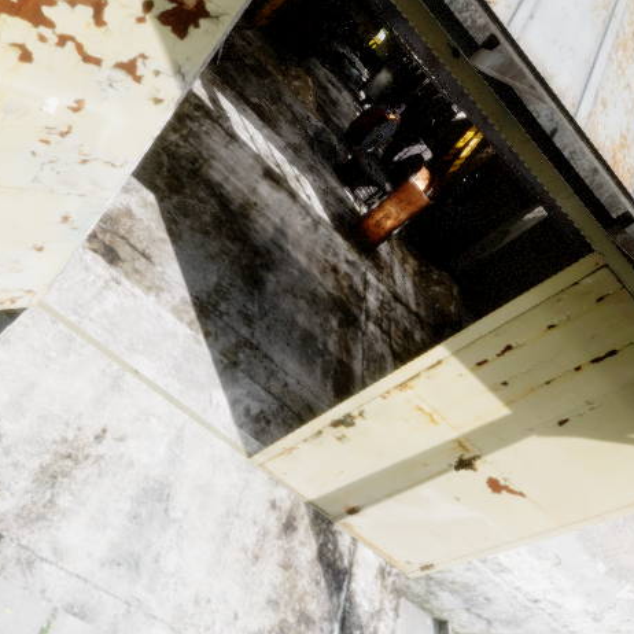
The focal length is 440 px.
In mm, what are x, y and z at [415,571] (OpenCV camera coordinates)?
(1225, 3261, 5880)

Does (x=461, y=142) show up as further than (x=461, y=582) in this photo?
Yes

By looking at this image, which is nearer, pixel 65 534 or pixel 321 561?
pixel 65 534

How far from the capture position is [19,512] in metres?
3.36

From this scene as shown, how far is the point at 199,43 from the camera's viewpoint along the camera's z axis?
102 inches

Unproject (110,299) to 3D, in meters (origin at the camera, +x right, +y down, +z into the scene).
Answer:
(-2.36, -0.20, 4.79)

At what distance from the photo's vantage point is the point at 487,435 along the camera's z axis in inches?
172

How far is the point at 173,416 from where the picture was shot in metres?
4.60

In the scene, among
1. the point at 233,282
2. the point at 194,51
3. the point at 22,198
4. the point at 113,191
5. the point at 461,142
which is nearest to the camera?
the point at 194,51

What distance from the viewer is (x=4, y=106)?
2.22 meters

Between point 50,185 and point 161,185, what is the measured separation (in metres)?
4.16

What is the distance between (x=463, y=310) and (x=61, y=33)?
11.8 m

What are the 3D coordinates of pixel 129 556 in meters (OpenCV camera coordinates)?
(-1.67, 2.11, 3.79)

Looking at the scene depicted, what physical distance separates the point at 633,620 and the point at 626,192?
6705 millimetres

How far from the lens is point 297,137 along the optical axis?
13861mm

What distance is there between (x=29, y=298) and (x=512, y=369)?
4.36 m

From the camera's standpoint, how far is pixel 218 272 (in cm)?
664

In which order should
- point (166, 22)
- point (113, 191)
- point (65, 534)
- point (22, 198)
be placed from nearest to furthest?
point (166, 22) → point (22, 198) → point (113, 191) → point (65, 534)

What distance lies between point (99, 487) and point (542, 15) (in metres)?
4.36

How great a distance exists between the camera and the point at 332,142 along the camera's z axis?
51.8ft

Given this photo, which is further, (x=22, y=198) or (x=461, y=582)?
(x=461, y=582)

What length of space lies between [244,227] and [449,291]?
334 inches

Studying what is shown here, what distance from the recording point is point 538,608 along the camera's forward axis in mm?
6011
